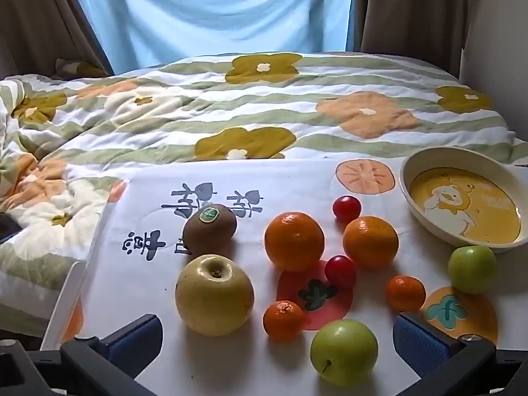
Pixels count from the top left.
(1) the kiwi at column 209, row 229 how wide
Solution: 63 mm
(2) Could you tell me the width of the cherry tomato at column 340, row 271?
Solution: 32 mm
(3) What's the camera's distance to the yellow apple at column 214, row 294?
Solution: 294 mm
